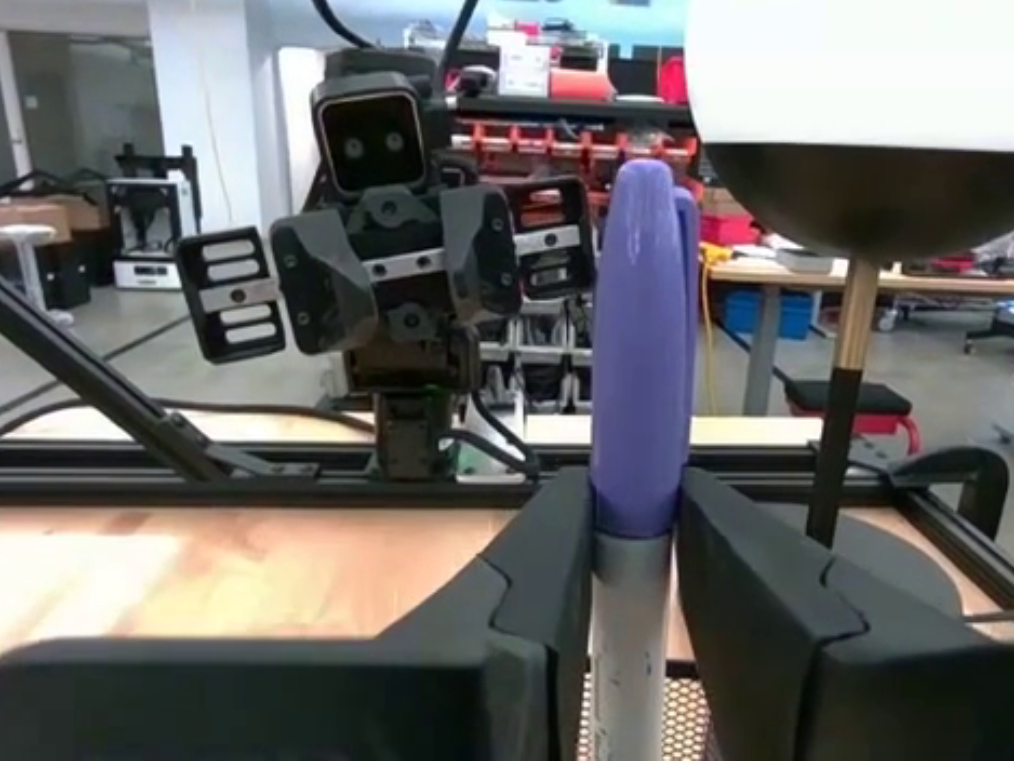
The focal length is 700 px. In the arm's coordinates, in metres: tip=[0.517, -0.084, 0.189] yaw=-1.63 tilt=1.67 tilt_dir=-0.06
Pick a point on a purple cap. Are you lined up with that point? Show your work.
Purple cap: at (641, 394)
Where the gripper would land if lowered straight down: (629, 491)
Gap right in the picture ≈ 0.000 m
Gap up in the picture ≈ -0.010 m, ignoring height (the point only appears above the landing spot because of the viewpoint)
Picture right, in the arm's axes = (cos(yaw), sin(yaw)) = (cos(-1.63), sin(-1.63)) = (-0.059, -0.998)
Picture up, in the arm's axes = (-sin(yaw), cos(yaw)) = (0.998, -0.059)
Move = gap right · picture right + gap up · picture up = 0.000 · (-0.059, -0.998) + (-0.010) · (0.998, -0.059) = (-0.010, 0.001) m
Target = tip + move = (0.517, -0.084) + (-0.010, 0.001) = (0.507, -0.083) m
Distance to move = √((-0.010)² + 0.001²) = 0.010 m
Lined up (within 0.02 m)? 0.010 < 0.02, so yes
